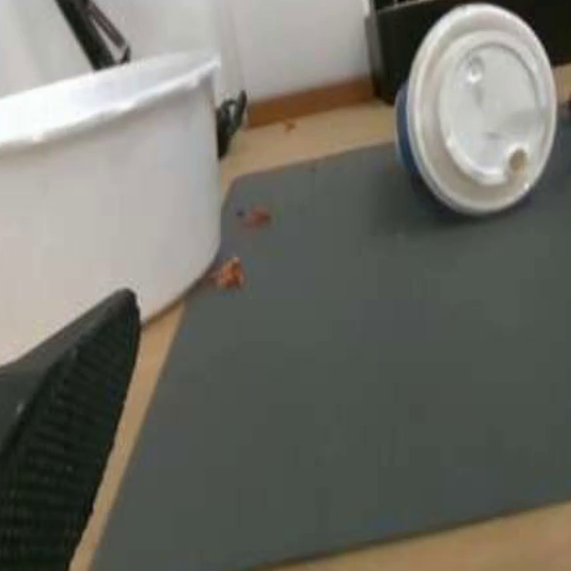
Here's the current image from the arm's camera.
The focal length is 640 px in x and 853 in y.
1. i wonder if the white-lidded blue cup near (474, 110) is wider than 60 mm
yep
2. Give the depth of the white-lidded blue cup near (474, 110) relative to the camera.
0.357 m
